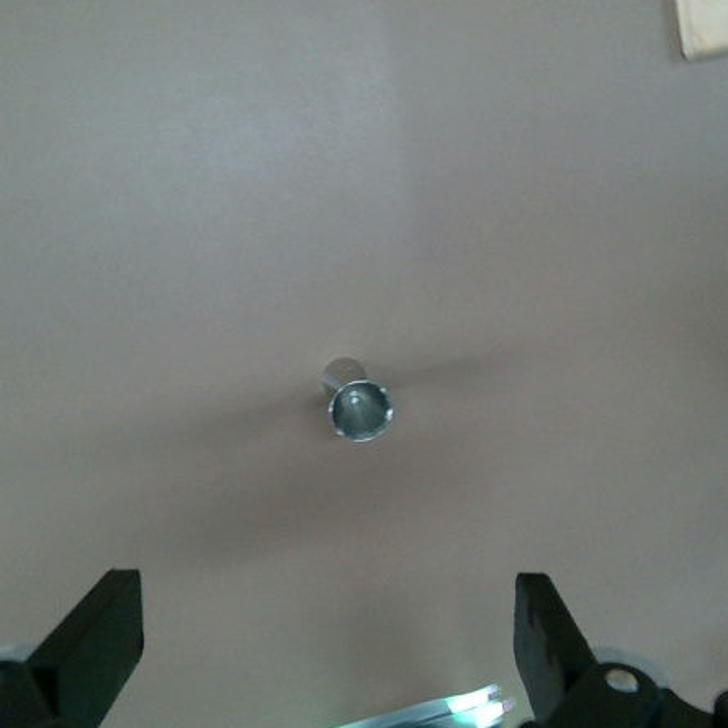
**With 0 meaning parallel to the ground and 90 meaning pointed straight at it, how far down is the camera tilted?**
about 75 deg

